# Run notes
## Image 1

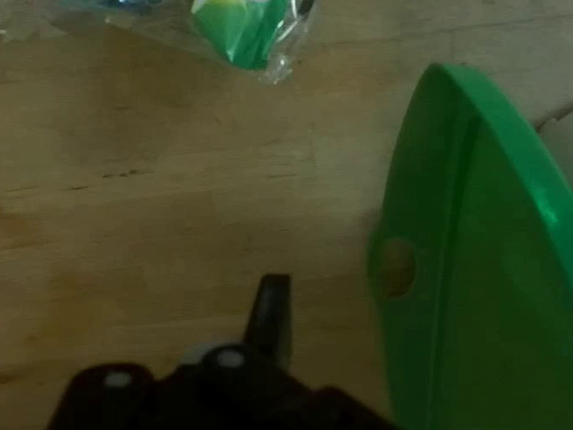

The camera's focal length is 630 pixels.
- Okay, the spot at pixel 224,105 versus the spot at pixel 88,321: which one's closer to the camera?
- The spot at pixel 224,105
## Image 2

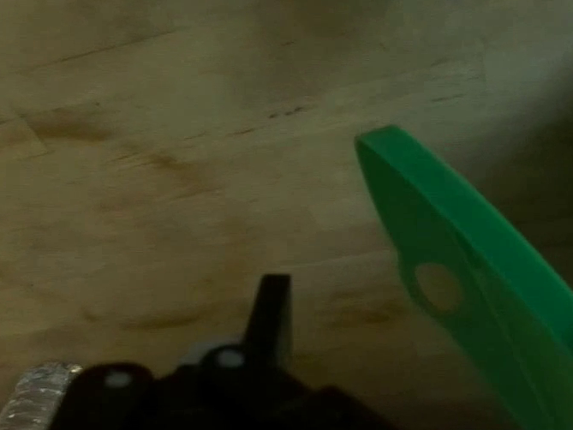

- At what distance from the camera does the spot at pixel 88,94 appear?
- 31.5 centimetres
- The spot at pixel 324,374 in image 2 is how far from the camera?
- 47.5 centimetres
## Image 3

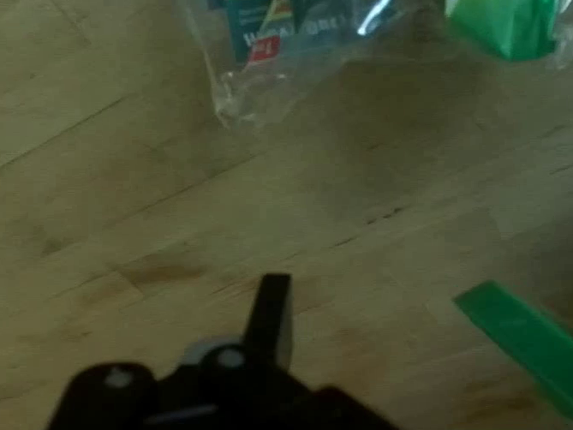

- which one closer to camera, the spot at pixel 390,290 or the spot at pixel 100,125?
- The spot at pixel 100,125
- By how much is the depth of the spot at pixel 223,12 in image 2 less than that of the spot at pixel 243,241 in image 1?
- 6.9 centimetres
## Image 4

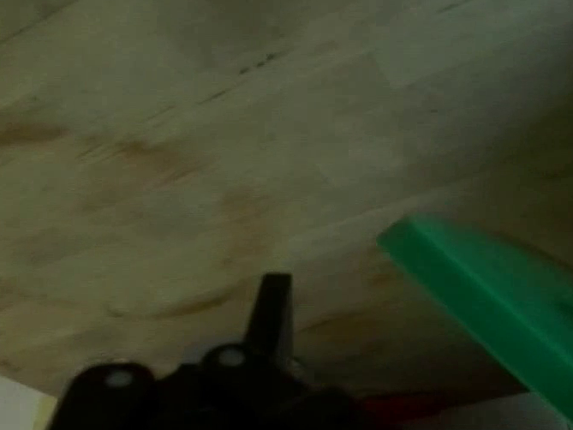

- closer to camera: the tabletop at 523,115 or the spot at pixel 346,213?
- The tabletop at 523,115
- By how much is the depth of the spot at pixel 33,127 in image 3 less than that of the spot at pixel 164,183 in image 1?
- 6.6 centimetres
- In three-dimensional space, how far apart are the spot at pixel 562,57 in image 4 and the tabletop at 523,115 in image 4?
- 3.2 centimetres
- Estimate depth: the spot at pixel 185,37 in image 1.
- 25.9 centimetres
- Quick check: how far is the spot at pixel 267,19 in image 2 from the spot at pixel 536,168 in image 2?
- 15.6 centimetres
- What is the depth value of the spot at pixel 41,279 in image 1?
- 36.7 centimetres
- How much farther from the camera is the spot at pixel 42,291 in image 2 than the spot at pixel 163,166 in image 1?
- 11.4 centimetres
